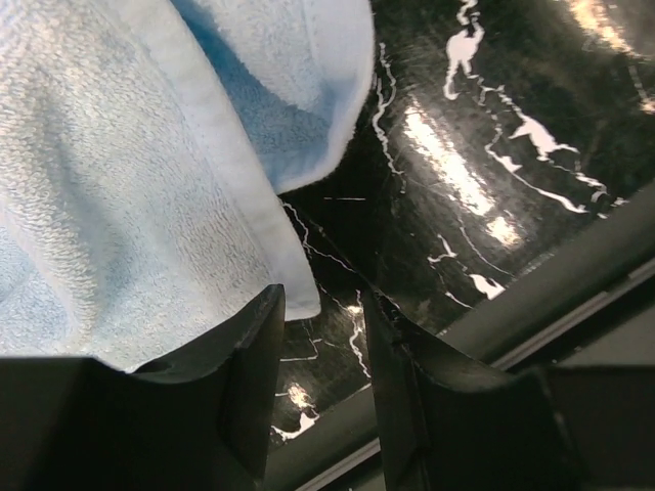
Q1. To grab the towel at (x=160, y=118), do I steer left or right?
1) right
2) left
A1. 2

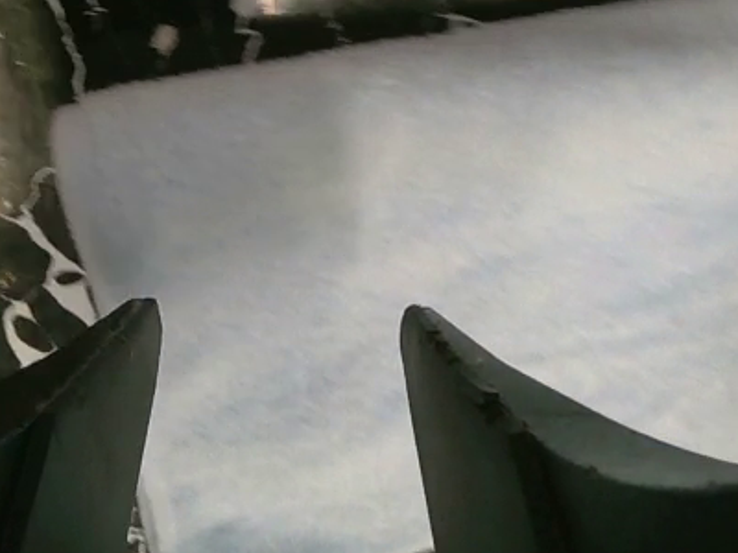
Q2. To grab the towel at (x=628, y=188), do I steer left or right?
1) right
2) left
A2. 1

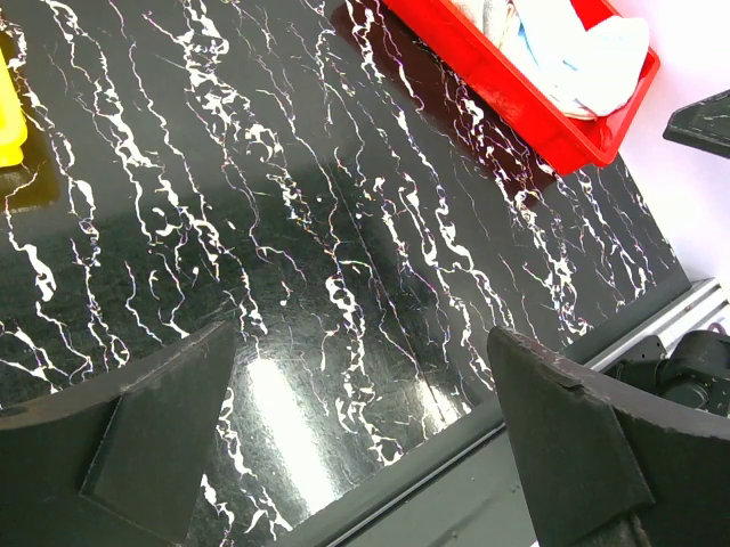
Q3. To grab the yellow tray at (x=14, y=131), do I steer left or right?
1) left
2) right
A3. 1

